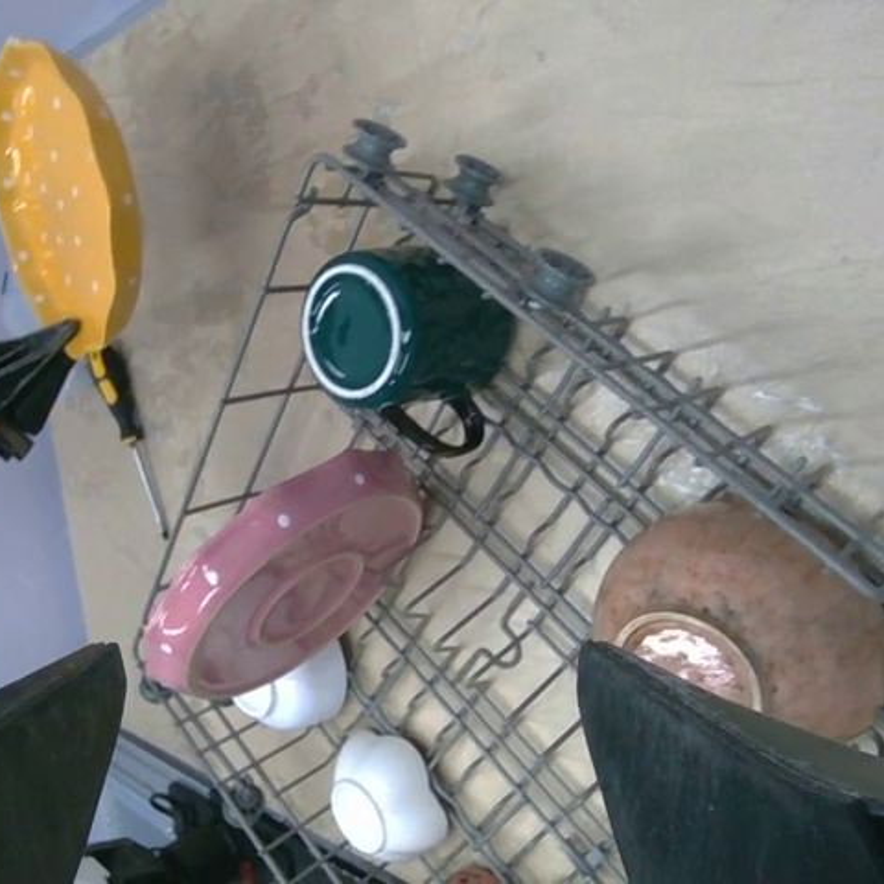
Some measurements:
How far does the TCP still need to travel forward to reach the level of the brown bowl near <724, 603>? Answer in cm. 11.7
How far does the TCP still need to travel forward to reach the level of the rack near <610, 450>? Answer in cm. 23.4
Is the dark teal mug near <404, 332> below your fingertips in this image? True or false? false
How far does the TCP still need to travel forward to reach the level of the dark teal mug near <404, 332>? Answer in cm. 24.5
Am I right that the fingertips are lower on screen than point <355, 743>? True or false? false
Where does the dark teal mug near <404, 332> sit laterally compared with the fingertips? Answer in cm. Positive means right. +2.9
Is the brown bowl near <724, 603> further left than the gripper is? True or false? false
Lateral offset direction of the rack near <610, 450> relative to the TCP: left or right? right
